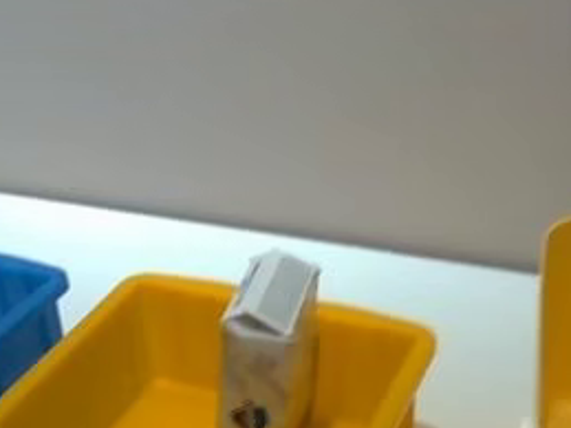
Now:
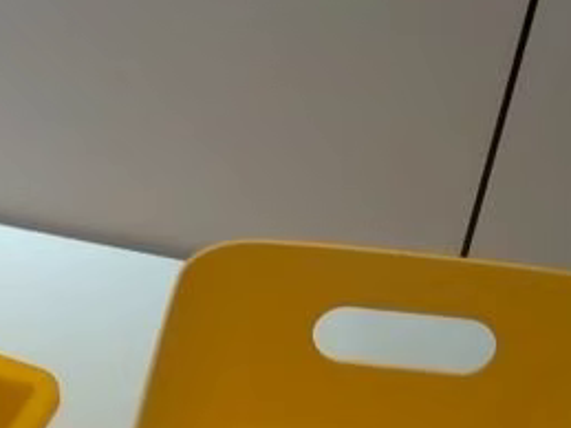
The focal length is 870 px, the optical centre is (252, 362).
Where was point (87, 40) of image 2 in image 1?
[422, 76]
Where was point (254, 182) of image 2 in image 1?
[565, 191]
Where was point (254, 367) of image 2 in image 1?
out of view
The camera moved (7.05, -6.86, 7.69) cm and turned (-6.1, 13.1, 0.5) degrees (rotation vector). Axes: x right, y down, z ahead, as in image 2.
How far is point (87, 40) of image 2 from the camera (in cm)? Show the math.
In image 1: (422, 76)
Lens distortion: small
With the camera's turn undone = (422, 76) rotated by (6.1, -13.1, -0.5) degrees = (221, -25)
Disparity in x = 221 − 87 = 134 px
Pixels from centre = 221 − 252 = -31 px
Depth = (focal length × move right − pixels from centre × move ahead) / disparity = (870 × 7.05 − (-31) × 7.69) / 134 = (6133.5 − (-238.39)) / 134 = 6371.89 / 134 = 47.6 cm
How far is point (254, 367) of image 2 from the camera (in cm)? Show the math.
In image 1: out of view, so can't triangulate
Estimated depth ≈ 40.3 cm
